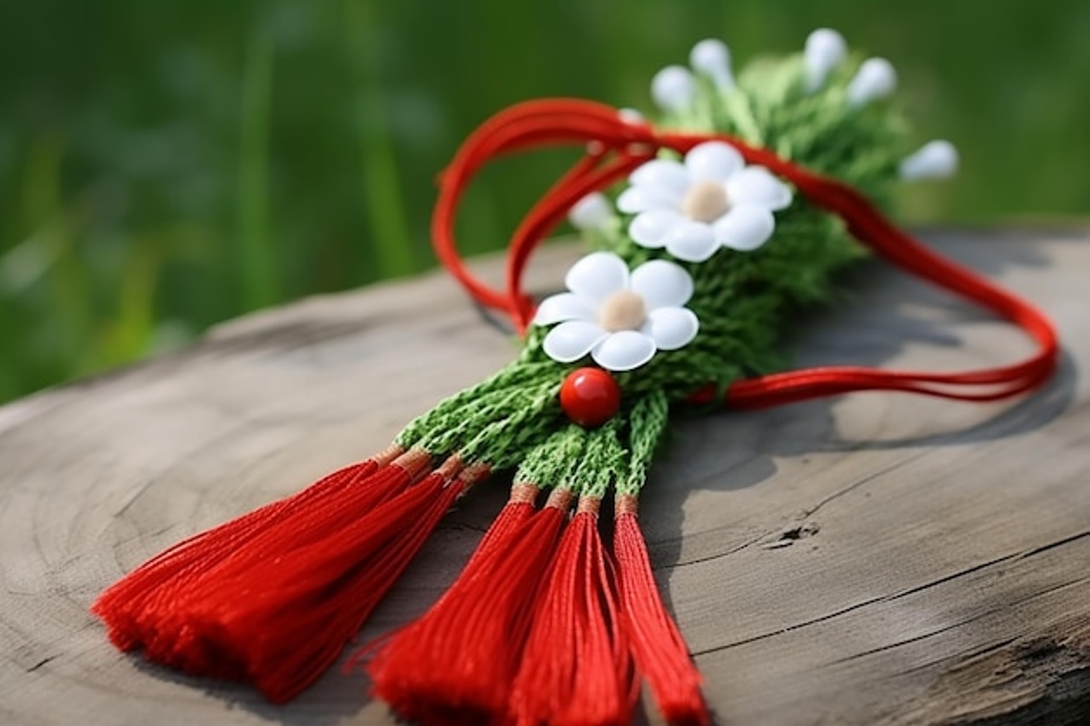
Which has the lower depth value, the green knitted band or the red tassel at <303, 580>?
The red tassel
How far off is the red cord from whoever took this picture? Roughly is fine.
About 329 mm
Let me know the depth of the white flower at <702, 202>. Roughly is fine.
About 315 mm
What distance separates the white petal at <662, 284> from the camera? Roughly is fine.
About 301 mm
Tell me the distance between the camera and the spot at <711, 500>. Roughly is fine.
About 279 mm
